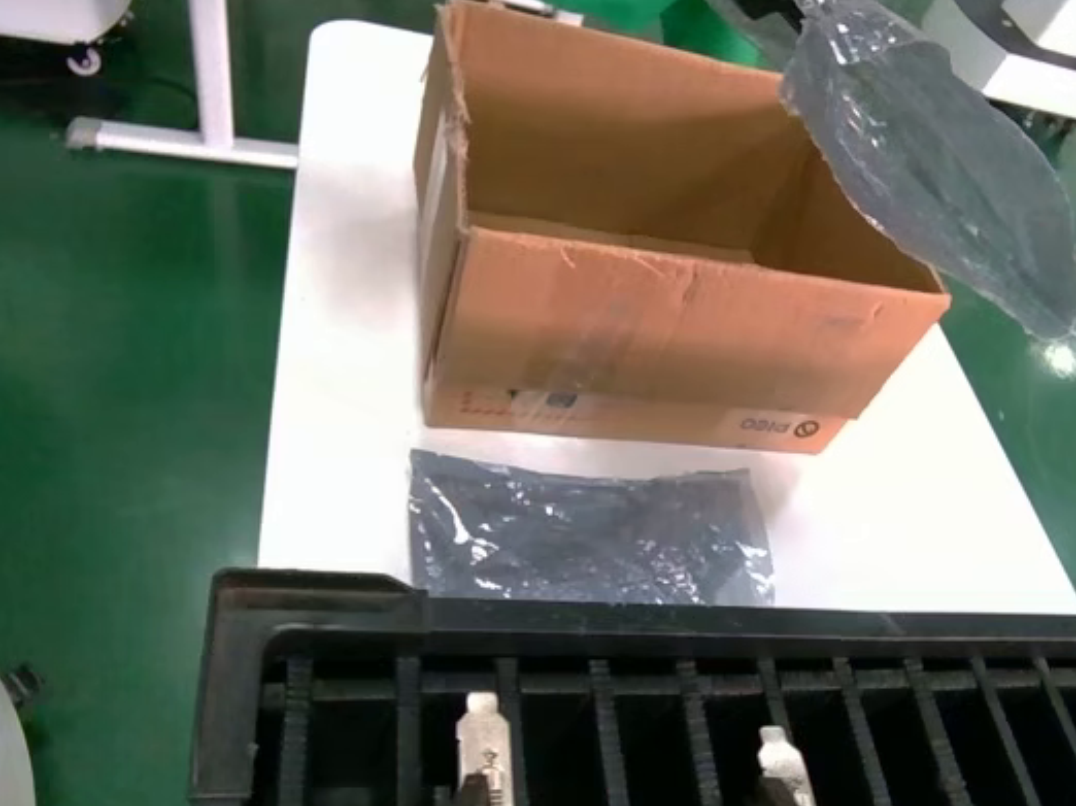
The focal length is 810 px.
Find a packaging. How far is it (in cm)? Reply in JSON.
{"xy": [648, 254], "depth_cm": 44.8}
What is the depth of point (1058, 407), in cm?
197.6
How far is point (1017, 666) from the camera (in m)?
0.406
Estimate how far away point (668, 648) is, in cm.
34.1
